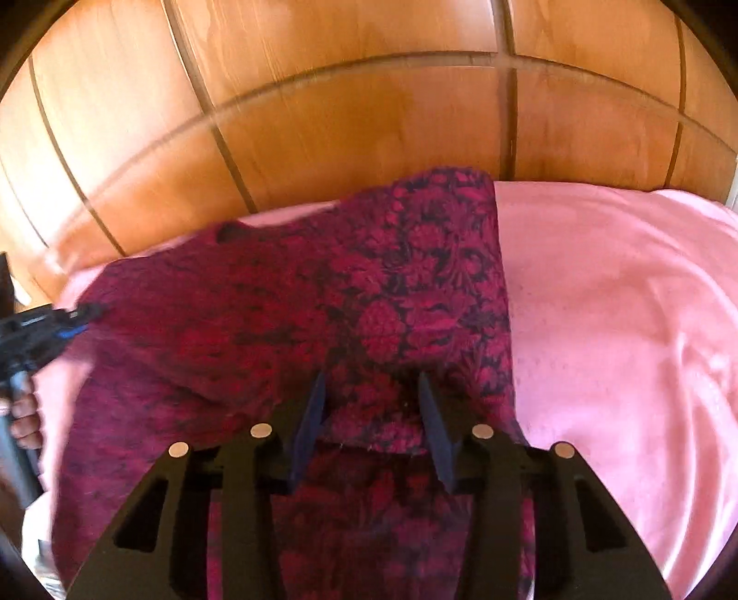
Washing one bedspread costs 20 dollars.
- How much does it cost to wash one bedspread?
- 20 dollars
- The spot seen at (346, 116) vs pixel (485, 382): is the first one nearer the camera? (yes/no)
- No
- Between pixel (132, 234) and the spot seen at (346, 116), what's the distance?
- 19 inches
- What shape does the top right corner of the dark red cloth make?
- It makes a rounded, roughly square corner.
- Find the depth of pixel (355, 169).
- 14 inches
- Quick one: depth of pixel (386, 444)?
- 5 inches
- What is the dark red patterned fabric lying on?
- A pink sheet
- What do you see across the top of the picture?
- Brown wooden panels
